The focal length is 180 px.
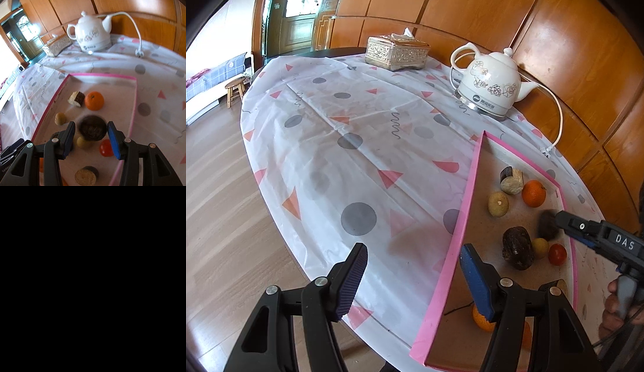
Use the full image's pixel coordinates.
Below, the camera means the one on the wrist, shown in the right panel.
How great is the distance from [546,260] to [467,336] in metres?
0.154

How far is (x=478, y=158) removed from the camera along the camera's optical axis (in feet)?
0.678

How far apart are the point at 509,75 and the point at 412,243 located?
1.388 ft

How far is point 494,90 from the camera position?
1.146 feet

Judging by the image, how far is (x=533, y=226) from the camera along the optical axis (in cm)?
20.7

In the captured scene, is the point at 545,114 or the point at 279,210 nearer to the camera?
the point at 279,210

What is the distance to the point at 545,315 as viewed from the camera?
4.7 centimetres

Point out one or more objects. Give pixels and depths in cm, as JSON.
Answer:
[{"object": "shallow pink-rimmed box", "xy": [468, 199], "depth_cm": 16.2}, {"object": "white floral kettle", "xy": [490, 83], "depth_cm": 34.2}, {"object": "blurred dark round fruit", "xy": [548, 226], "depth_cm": 18.0}, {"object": "silver tissue box", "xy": [397, 53], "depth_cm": 39.9}]

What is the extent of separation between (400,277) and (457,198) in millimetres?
107

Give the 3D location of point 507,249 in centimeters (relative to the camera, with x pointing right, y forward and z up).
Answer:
(8.9, 14.7, -5.8)

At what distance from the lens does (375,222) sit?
15.0 centimetres

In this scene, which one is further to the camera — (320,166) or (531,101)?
(531,101)

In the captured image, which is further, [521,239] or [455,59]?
[455,59]

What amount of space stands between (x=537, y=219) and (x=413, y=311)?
0.216 m

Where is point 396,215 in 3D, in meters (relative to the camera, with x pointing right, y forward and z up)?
(-0.017, 0.160, -0.026)

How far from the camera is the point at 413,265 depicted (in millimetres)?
138

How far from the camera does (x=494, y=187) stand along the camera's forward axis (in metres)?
0.227

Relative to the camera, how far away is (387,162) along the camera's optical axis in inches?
7.80
